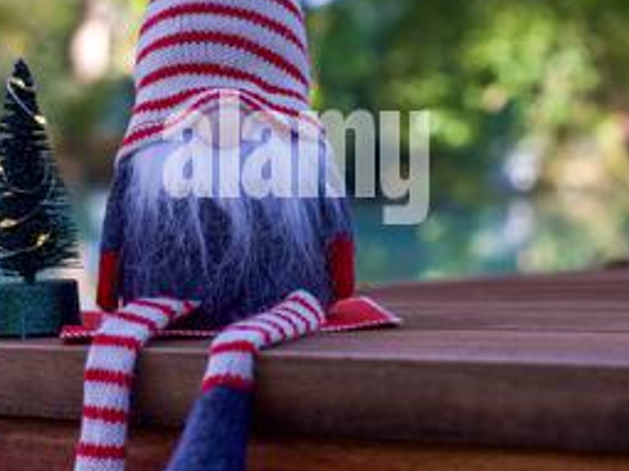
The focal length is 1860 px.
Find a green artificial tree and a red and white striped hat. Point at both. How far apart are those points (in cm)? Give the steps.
Green artificial tree: pixel (25, 223), depth ≈ 92.2 cm
Red and white striped hat: pixel (223, 1), depth ≈ 91.6 cm
Difference in the image plane ≈ 14.7 cm
Depth difference = 92.2 − 91.6 = 0.6 cm
Straight-line distance = √(difference in the image plane² + depth difference²) = √(14.7² + 0.6²) = 14.7 cm
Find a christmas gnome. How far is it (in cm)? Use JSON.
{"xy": [193, 279], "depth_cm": 89.0}
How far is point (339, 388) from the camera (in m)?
0.80
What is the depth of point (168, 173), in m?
0.90
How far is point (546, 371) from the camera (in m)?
0.76
